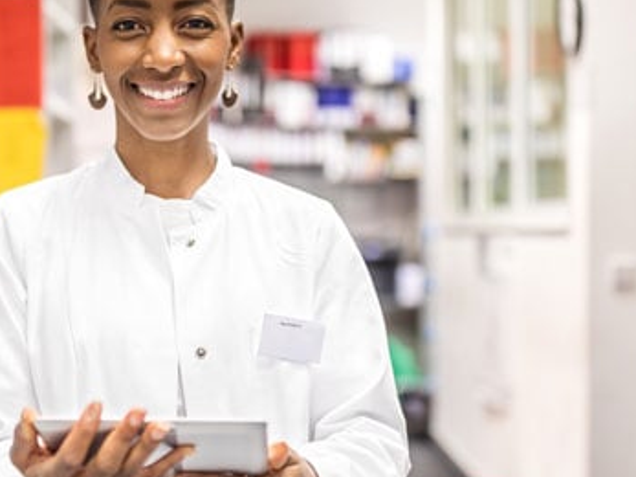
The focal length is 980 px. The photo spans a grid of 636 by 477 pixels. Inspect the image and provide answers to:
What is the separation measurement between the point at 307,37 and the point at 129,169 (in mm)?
5705

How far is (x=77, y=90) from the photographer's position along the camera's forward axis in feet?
13.4

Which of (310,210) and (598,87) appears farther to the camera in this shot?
(598,87)

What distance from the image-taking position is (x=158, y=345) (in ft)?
3.97

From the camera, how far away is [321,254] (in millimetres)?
1327

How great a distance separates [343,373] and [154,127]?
401 millimetres

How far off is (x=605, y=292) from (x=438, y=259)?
2760mm

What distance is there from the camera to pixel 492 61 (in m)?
5.04

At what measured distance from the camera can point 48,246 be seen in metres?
1.24

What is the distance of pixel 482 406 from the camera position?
491 centimetres

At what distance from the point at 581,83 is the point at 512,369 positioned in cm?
141

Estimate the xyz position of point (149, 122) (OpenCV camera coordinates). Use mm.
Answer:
(-219, -151, 1262)

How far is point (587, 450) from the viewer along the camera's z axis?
342cm

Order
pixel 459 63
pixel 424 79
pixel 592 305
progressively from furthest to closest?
pixel 424 79 > pixel 459 63 > pixel 592 305

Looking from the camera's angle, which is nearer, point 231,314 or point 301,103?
point 231,314

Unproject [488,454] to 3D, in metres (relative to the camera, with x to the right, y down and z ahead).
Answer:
(0.80, 1.03, 4.81)

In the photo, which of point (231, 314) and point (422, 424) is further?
point (422, 424)

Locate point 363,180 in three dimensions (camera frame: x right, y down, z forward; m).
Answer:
(0.31, -0.40, 7.08)

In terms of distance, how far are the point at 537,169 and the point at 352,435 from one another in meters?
3.21

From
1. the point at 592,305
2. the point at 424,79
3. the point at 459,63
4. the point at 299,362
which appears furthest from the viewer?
the point at 424,79

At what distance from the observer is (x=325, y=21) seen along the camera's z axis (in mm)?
7341

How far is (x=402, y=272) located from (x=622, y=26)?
355 centimetres

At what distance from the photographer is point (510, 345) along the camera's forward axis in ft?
14.6
